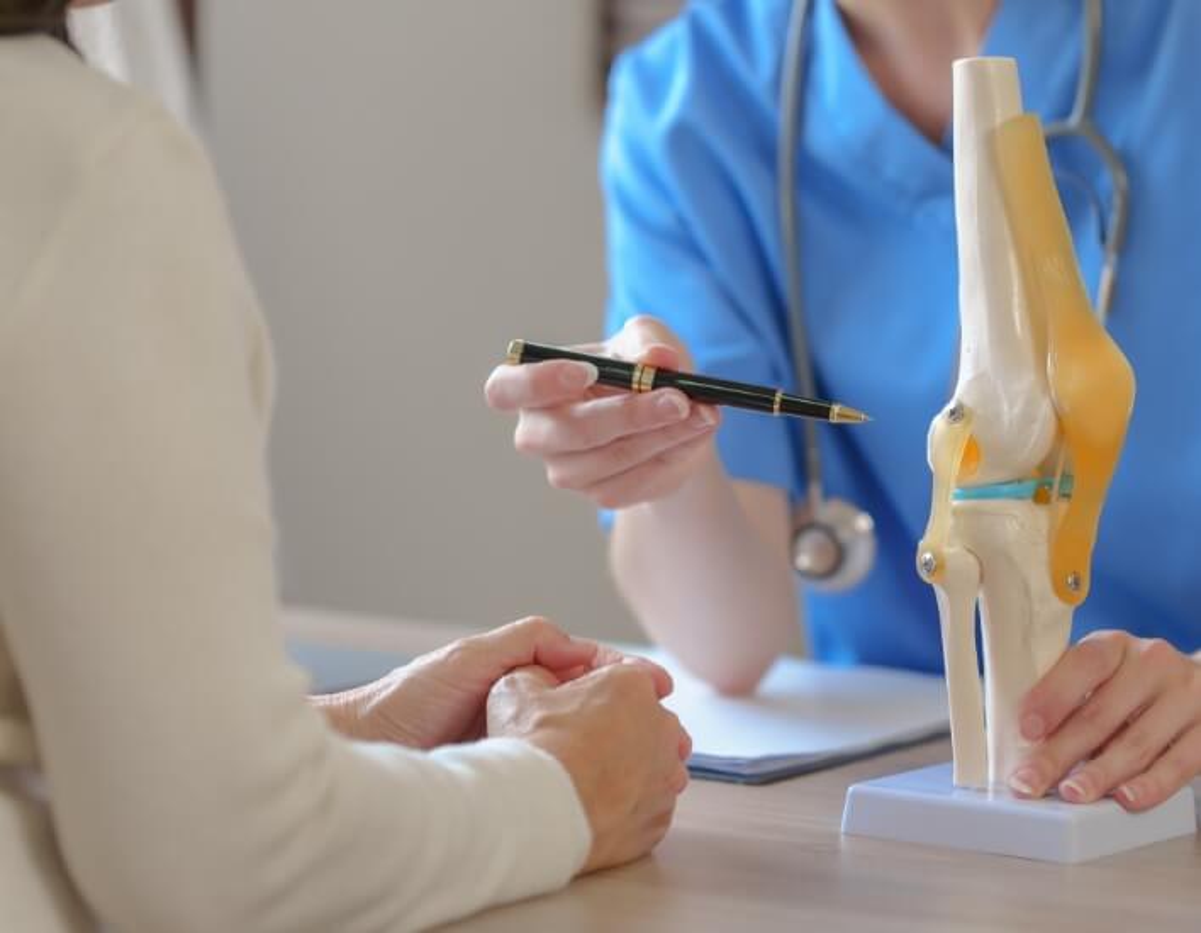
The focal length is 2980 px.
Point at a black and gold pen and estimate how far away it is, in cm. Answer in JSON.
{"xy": [694, 385], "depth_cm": 116.6}
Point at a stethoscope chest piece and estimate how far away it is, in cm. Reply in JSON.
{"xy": [832, 545], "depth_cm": 142.8}
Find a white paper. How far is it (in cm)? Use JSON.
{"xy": [804, 715], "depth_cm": 133.0}
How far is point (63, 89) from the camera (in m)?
0.923
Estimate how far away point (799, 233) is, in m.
1.477
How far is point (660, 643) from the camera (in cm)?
147.9
